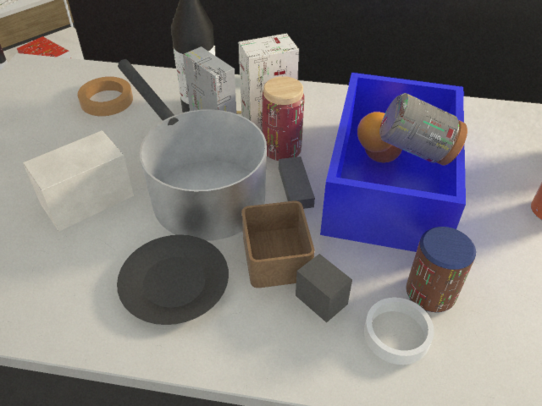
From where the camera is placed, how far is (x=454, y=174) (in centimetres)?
82.7

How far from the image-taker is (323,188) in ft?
3.151

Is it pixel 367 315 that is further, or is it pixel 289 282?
pixel 289 282

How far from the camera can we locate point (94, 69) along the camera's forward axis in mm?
1224

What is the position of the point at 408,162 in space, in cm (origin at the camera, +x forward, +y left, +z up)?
(100.4, -25.4, 7.4)

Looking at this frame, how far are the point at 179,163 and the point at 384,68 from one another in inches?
29.44

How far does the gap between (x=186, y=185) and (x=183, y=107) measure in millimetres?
208

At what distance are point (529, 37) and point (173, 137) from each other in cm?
95.9

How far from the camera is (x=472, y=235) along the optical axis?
34.83 inches

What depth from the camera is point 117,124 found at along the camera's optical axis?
1084 mm

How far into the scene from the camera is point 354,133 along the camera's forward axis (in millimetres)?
1064

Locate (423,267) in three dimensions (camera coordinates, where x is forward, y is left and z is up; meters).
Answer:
(0.733, -0.205, -0.087)

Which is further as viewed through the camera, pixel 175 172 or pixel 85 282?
pixel 175 172

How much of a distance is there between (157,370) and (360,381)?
10.53 inches

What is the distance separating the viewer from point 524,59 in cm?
139.4

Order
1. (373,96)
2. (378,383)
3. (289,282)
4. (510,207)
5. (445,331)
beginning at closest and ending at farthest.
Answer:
(378,383), (445,331), (289,282), (510,207), (373,96)

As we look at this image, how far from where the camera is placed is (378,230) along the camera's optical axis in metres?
0.845
